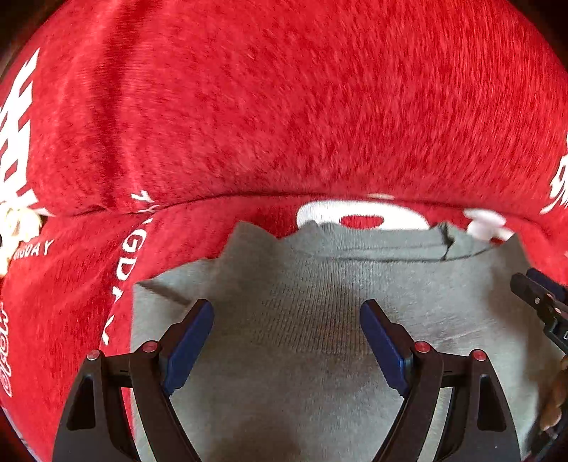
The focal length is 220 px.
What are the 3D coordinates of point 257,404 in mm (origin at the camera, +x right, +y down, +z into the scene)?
(-16, 95, 102)

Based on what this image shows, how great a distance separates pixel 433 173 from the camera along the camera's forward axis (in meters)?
0.146

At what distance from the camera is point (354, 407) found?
0.097 m

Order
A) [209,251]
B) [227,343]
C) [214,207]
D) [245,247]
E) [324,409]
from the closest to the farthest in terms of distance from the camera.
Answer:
[324,409] < [227,343] < [245,247] < [209,251] < [214,207]

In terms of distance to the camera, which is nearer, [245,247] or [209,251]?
[245,247]

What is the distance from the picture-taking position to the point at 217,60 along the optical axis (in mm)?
93

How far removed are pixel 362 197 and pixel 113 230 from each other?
301mm

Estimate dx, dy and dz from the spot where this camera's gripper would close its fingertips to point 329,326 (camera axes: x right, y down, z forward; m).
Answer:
(0.029, 0.020, 0.005)

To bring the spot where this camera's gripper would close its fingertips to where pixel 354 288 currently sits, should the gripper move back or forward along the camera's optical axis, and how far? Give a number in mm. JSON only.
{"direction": "forward", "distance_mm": 22}

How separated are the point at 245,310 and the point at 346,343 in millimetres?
70

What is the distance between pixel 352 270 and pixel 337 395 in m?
0.092

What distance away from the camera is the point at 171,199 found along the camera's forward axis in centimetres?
20.4

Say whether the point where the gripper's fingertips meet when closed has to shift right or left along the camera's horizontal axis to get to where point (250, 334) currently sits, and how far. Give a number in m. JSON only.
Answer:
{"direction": "left", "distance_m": 0.022}

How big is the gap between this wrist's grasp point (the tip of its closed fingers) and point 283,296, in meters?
0.018

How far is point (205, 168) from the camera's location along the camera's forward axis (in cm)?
16.2

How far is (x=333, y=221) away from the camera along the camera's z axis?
199mm

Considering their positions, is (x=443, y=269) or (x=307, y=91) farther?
(x=443, y=269)

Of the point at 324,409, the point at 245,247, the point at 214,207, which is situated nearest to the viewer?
the point at 324,409

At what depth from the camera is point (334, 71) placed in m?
0.095

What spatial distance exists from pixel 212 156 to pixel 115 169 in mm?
112

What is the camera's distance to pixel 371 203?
21.1 centimetres

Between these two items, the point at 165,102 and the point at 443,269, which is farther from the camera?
the point at 443,269

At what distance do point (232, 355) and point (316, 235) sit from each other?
111 mm

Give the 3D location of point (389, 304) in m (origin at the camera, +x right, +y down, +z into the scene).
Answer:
(0.078, 0.046, 0.146)

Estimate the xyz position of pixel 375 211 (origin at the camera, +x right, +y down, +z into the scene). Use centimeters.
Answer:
(9.0, -3.1, 20.5)

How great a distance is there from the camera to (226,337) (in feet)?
0.419

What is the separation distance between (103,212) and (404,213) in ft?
1.238
